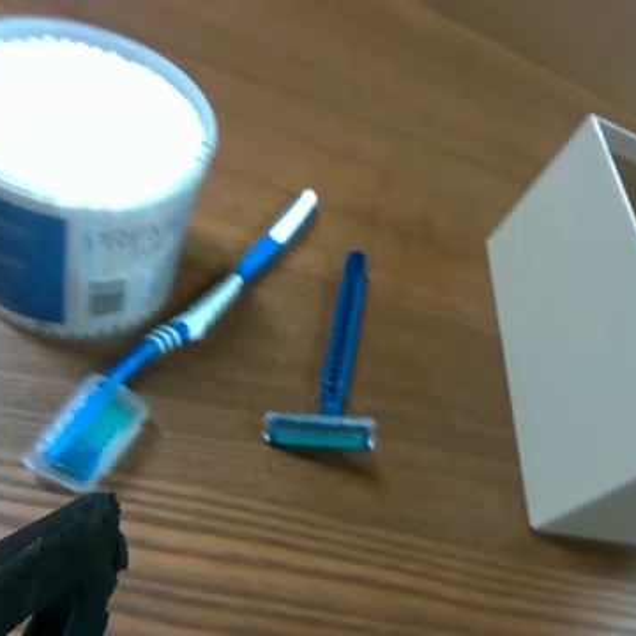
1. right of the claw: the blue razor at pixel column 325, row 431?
no
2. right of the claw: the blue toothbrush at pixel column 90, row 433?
no
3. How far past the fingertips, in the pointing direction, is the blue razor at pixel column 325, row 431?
Around 115 mm to go.
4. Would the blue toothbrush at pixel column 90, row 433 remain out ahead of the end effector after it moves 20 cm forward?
no
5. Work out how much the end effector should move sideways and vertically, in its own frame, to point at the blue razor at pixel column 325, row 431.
To line the gripper up with the blue razor at pixel column 325, row 431 in its own frame, it should move 30 mm to the left and 68 mm down.
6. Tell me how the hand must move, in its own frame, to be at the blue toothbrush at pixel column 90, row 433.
It's 102 mm to the left, 45 mm down and 82 mm forward in the gripper's frame.
